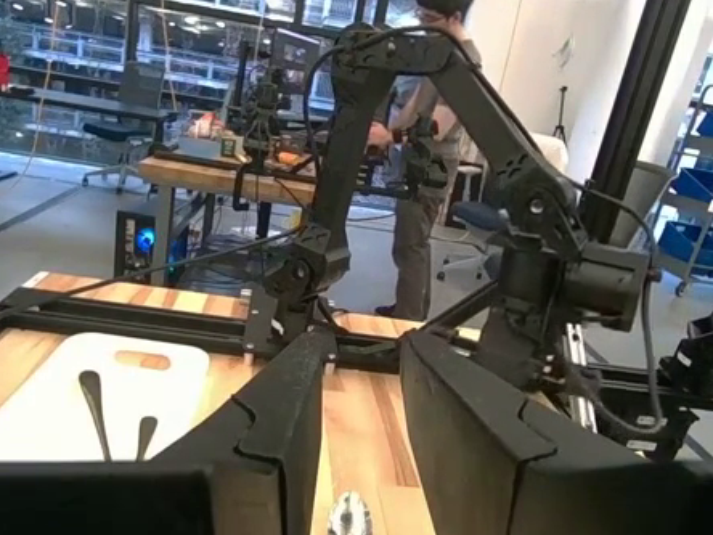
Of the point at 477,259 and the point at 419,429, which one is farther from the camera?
the point at 477,259

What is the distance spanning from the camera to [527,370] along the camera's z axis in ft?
1.697

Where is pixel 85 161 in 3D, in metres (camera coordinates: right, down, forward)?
(-2.284, -0.893, 4.221)

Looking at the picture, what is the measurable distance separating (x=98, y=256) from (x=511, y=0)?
371.3cm

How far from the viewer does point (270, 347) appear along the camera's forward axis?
673mm

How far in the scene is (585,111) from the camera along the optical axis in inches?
178.37

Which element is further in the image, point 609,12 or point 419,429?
point 609,12

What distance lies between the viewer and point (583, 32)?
4363 millimetres

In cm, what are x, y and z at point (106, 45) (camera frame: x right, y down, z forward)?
(-194.9, -172.9, 390.3)

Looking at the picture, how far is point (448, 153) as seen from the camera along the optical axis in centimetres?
215.6

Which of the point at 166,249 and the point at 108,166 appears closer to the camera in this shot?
the point at 166,249

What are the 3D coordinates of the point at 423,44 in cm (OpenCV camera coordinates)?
(6.7, -22.8, 53.5)

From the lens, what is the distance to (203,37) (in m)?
3.928

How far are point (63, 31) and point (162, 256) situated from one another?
301.7cm

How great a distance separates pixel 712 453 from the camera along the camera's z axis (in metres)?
2.363

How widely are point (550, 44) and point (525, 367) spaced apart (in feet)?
14.937

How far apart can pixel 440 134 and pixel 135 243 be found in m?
1.495

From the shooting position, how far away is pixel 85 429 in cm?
46.5

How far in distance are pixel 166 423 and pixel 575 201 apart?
1.522 feet

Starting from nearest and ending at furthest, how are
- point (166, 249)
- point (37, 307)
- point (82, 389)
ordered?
point (82, 389) < point (37, 307) < point (166, 249)

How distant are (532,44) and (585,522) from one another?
4.924 meters

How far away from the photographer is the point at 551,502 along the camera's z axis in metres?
0.053

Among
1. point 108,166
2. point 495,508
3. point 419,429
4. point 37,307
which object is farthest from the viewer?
point 108,166
